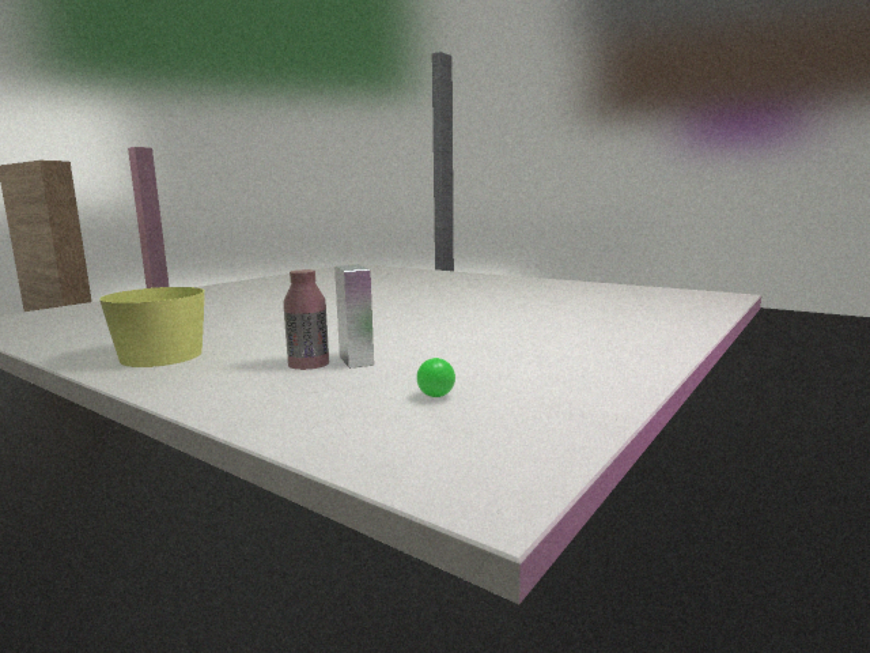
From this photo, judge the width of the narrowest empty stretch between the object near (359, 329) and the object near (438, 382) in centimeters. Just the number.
11
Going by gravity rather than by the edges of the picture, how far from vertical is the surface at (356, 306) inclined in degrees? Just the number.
0
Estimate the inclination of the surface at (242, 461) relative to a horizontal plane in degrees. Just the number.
90
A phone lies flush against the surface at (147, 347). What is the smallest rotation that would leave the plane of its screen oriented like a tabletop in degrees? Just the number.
81
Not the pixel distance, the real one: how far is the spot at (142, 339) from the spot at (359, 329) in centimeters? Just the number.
26
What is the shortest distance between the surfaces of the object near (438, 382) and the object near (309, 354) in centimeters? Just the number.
15
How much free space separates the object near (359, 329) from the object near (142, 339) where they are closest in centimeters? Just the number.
18
